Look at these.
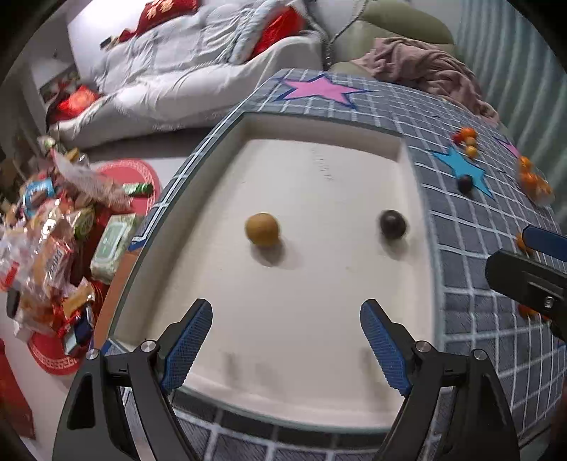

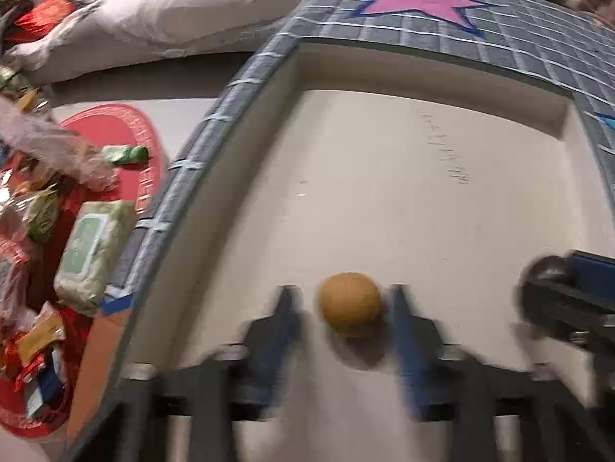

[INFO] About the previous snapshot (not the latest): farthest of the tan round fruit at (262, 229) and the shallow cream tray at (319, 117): The shallow cream tray.
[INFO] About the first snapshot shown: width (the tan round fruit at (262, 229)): 3 centimetres.
